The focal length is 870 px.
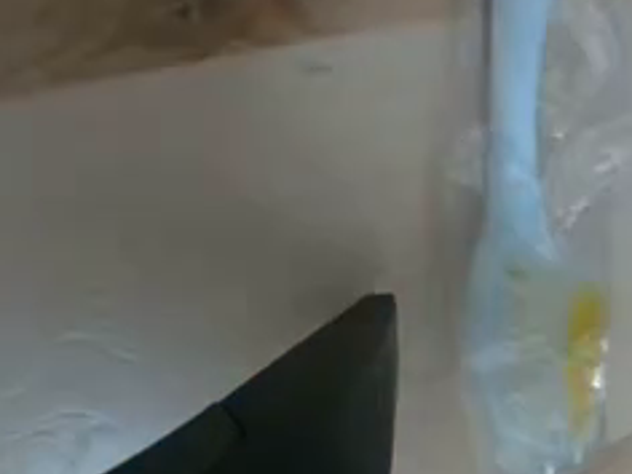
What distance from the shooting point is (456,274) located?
0.12m

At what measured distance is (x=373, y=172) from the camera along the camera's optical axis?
0.338 feet

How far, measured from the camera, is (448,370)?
4.95 inches

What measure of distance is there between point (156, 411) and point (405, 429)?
0.126 ft

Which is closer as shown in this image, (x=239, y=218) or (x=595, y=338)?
(x=239, y=218)

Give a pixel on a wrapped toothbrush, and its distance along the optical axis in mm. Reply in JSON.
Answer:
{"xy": [542, 261], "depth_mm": 123}

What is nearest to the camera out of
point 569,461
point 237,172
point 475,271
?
point 237,172

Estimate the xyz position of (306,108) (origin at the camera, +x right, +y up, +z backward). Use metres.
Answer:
(-0.001, 0.014, -0.095)

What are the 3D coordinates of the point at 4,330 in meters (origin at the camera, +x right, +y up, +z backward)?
(-0.030, -0.009, -0.094)

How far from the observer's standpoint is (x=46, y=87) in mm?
83

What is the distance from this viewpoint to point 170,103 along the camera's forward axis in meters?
0.09

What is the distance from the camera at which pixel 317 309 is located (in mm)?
110

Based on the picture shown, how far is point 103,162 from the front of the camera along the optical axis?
0.292 feet

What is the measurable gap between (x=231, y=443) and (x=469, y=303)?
59 millimetres

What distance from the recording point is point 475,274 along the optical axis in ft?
0.39

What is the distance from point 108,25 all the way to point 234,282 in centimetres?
3.3

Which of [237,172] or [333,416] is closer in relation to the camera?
[333,416]

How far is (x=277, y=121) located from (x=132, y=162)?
1.5 centimetres
